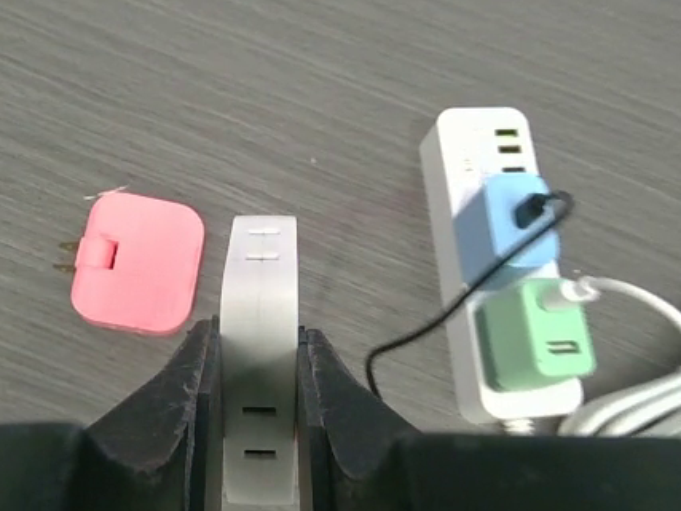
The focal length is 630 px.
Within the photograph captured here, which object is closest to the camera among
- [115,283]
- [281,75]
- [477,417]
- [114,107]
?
[115,283]

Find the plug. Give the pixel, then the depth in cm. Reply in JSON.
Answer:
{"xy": [260, 272], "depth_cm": 13.8}

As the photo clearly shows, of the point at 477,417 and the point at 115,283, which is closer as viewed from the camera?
the point at 115,283

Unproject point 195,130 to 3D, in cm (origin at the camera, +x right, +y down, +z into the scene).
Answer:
(-7.9, -6.8, 33.6)

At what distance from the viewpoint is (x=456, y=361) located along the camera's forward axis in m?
0.315

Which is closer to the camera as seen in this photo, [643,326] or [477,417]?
[477,417]

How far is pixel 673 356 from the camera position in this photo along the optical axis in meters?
0.345

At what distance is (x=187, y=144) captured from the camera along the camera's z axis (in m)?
0.333

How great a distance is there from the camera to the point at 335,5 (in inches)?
14.85

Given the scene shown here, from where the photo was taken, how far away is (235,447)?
0.453ft

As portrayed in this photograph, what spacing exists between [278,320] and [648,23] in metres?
0.386

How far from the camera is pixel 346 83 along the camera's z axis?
0.362 m

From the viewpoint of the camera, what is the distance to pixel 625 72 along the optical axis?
39.9cm

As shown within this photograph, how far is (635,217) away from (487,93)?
10.9 cm

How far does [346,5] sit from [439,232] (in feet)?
0.501

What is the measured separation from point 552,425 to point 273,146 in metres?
0.203

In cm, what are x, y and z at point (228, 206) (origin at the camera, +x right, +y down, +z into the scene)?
(-5.9, -2.6, 32.6)

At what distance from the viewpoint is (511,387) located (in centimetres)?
27.0
